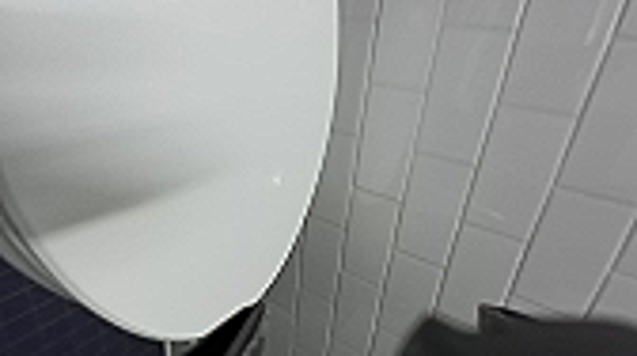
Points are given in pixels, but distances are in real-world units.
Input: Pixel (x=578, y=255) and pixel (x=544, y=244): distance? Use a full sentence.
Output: The actual distance between pixel (x=578, y=255) and pixel (x=544, y=244) is close to 3.7 centimetres.
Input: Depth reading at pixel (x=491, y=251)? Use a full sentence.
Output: The distance from the camera to pixel (x=491, y=251) is 44.1 centimetres.
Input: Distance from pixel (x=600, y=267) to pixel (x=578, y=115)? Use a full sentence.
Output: Between pixel (x=578, y=115) and pixel (x=600, y=267), the distance is 17.9 centimetres.
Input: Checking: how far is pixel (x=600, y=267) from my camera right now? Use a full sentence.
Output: Judging by eye, pixel (x=600, y=267) is 39.0 centimetres from the camera.
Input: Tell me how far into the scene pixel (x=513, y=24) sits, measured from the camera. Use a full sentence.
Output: From the viewpoint of this photo, pixel (x=513, y=24) is 36.6 centimetres away.
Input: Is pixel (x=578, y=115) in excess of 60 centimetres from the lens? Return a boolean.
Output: False
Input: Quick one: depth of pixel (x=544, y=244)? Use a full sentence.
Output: Pixel (x=544, y=244) lies at roughly 40.8 centimetres from the camera.
